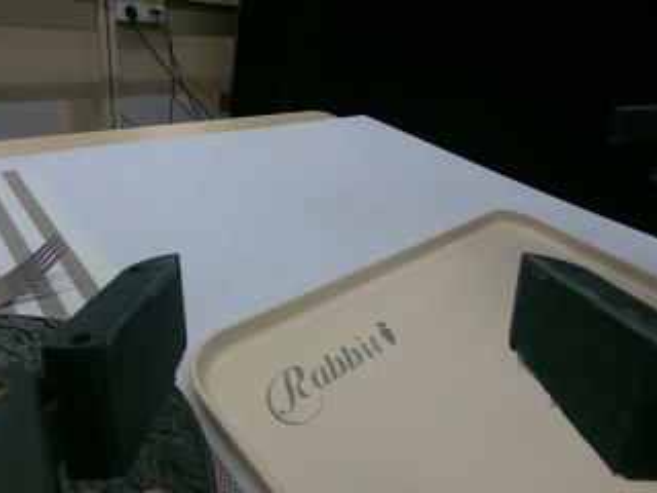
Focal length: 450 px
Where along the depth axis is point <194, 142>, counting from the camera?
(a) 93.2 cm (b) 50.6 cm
b
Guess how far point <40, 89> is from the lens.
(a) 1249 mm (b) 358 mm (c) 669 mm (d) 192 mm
a
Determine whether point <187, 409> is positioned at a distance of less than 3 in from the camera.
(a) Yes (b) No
b
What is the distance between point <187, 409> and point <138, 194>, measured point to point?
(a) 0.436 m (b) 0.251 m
b
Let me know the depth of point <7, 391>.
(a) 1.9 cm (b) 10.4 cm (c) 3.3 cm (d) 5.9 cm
d
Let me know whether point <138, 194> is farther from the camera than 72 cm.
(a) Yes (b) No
b
